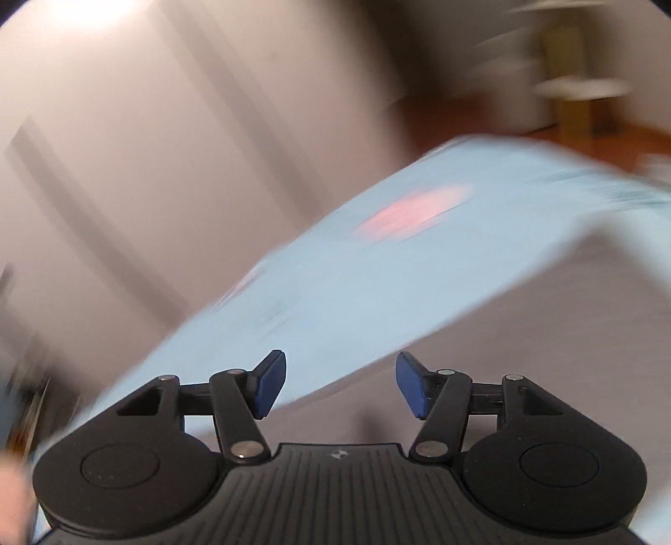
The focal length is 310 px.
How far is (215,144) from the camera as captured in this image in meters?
1.066

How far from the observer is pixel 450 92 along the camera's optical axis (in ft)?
6.904

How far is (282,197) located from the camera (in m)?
1.287

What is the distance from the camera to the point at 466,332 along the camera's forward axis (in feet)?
0.795

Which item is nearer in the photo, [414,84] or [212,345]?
[212,345]

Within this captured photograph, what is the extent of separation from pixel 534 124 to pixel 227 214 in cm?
159.5

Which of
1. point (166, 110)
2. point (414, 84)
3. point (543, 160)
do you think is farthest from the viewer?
point (414, 84)

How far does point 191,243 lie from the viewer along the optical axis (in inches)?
48.10

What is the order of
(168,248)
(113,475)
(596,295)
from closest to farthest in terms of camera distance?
1. (113,475)
2. (596,295)
3. (168,248)

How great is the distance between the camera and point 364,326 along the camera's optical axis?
308 millimetres

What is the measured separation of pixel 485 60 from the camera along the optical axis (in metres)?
1.233

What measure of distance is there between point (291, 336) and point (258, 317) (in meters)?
0.088

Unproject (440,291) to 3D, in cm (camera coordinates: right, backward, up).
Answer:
(9.7, -28.7, -0.6)

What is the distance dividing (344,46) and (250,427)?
4.662 feet

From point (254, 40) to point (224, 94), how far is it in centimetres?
24.9

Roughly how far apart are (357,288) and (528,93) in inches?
61.43

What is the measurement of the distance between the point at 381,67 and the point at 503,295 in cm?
302.5

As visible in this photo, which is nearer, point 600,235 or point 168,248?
point 600,235

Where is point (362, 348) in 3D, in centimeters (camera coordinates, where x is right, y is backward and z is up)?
(2.2, -29.0, -5.9)

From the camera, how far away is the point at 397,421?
223mm

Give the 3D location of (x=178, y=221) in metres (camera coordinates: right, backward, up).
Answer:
(-0.656, -1.153, 0.262)

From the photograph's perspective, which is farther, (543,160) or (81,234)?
(81,234)

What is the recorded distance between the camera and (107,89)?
2.506 ft
